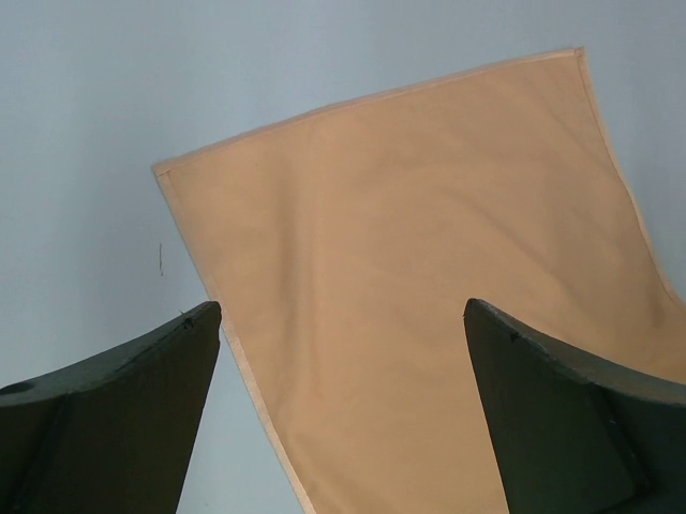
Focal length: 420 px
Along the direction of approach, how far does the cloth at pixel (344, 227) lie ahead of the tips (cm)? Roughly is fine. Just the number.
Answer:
18
